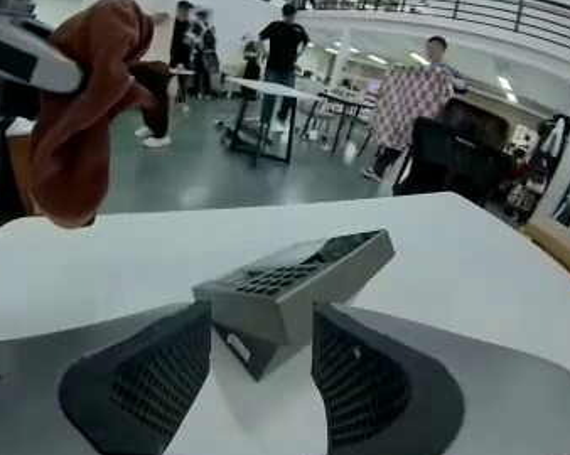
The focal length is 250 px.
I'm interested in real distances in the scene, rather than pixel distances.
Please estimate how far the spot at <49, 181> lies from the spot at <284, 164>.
99.3 inches.
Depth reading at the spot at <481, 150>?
36.8 inches.
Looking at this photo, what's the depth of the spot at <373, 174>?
111.2 inches.
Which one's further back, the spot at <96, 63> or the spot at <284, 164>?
The spot at <284, 164>.
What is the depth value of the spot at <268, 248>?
16.5 inches.
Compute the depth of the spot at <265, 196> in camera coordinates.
80.2 inches.
